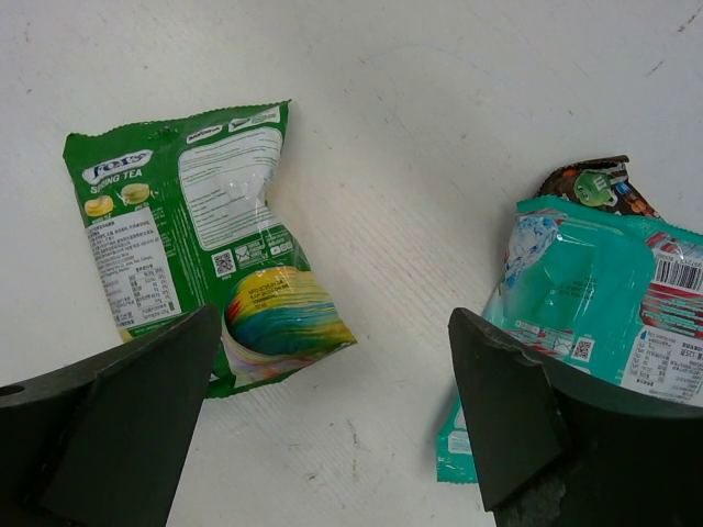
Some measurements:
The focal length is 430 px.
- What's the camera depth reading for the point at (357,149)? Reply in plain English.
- Relative to the camera, the point at (357,149) sits at a depth of 26.1 cm.
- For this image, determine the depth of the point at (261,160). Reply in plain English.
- In camera coordinates, the point at (261,160) has a depth of 22.0 cm.
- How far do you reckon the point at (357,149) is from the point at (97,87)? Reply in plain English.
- Between the point at (357,149) and the point at (97,87), the distance is 16.3 cm.
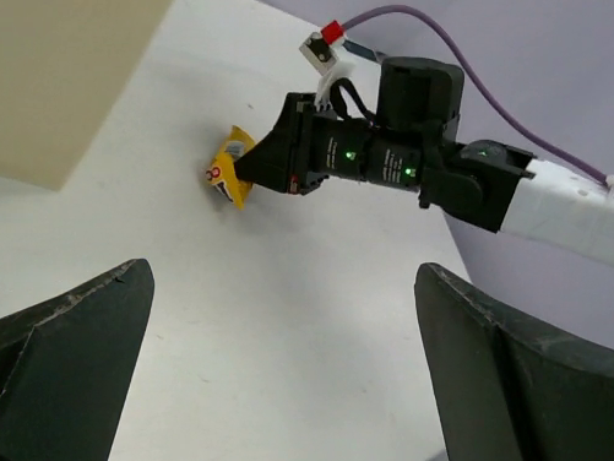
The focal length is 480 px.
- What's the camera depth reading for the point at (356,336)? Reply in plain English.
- Relative to the camera, the point at (356,336) sits at a depth of 58.5 cm.
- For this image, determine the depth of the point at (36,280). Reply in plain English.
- In camera coordinates, the point at (36,280) has a depth of 37.1 cm.
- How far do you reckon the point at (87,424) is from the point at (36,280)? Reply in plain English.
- Between the point at (87,424) and the point at (36,280), the distance is 30.9 cm.
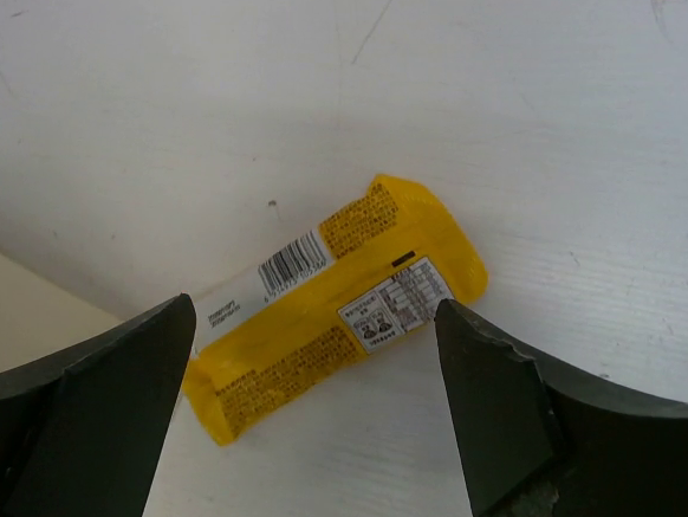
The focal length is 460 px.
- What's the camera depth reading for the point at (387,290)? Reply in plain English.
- Relative to the camera, the point at (387,290) sits at a depth of 18.2 cm.
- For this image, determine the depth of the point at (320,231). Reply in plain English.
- In camera coordinates, the point at (320,231) has a depth of 18.8 cm.
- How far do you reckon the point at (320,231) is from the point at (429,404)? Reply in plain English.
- Between the point at (320,231) and the point at (429,404), the distance is 8.3 cm.
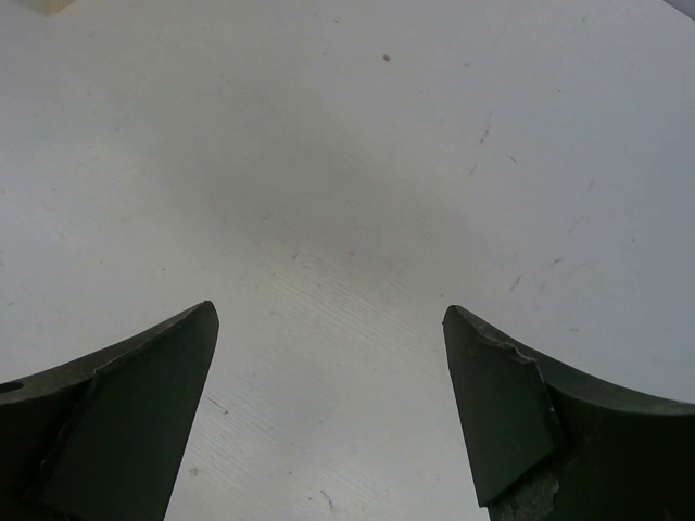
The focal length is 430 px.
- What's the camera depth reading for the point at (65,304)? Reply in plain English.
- Relative to the camera, the point at (65,304) sits at a depth of 32.5 cm.
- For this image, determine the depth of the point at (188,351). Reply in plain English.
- In camera coordinates, the point at (188,351) has a depth of 12.3 cm.
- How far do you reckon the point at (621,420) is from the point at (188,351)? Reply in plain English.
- Between the point at (621,420) and the point at (188,351), the distance is 10.7 cm.
